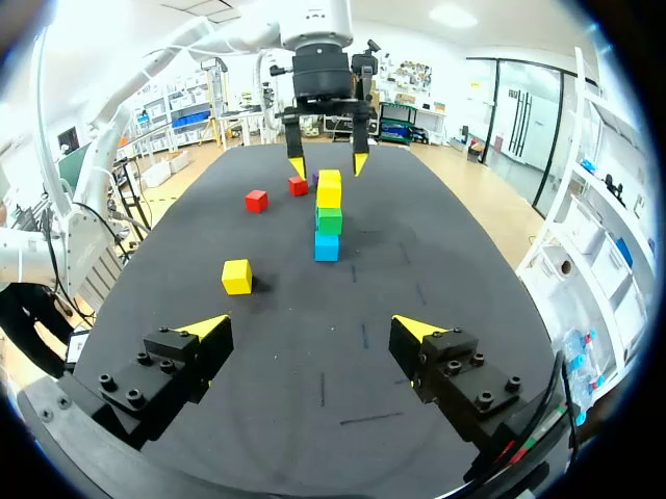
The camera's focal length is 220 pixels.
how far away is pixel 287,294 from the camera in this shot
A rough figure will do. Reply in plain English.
The depth is 26 cm.
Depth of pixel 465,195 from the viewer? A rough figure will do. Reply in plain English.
The camera is 211 cm from pixel 465,195.
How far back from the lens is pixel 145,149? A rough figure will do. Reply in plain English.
Approximately 353 cm.
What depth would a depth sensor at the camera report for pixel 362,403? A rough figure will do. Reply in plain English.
Approximately 16 cm.
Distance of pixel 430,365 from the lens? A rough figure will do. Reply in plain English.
6 cm, roughly.
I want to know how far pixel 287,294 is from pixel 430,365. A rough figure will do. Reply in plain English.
I get 21 cm.
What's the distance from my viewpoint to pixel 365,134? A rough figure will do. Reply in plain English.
I'd estimate 28 cm.
